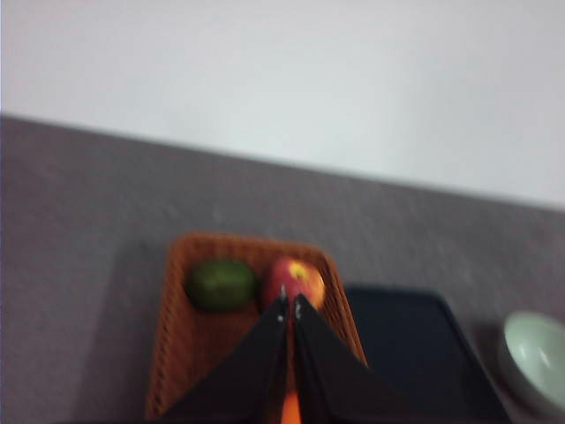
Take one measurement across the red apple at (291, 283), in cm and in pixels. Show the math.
True size ≈ 6.6 cm
Endpoints: (264, 281), (324, 287)
Size in pixels = sqrt((324 - 264)^2 + (287 - 281)^2) = 60 px
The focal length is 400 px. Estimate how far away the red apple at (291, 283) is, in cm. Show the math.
Depth = focal length * true size / size in pixels = 400 * 6.6 / 60 = 44.0 cm
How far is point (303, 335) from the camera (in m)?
0.099
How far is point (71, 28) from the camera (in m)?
0.607
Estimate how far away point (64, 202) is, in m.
0.543
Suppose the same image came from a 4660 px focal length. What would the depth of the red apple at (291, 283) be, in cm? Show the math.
Depth = focal length * true size / size in pixels = 4660 * 6.6 / 60 = 512.6 cm
